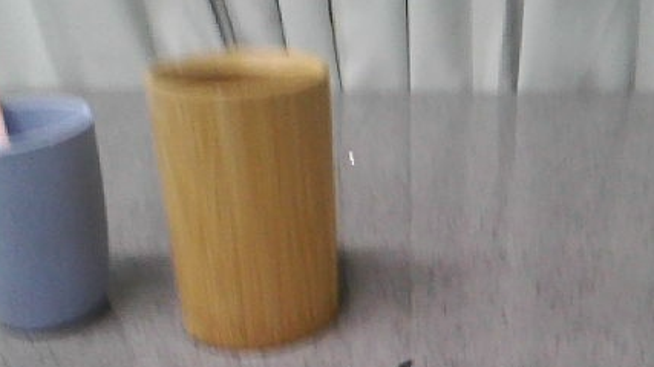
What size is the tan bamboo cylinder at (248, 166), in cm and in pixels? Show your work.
Real size ≈ 14.4 cm
Endpoints: (233, 51), (271, 344)
Size in pixels = √((271 − 233)² + (344 − 51)²) = 295 px
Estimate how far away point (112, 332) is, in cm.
37.7
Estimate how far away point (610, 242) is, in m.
0.448
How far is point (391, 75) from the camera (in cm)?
76.9
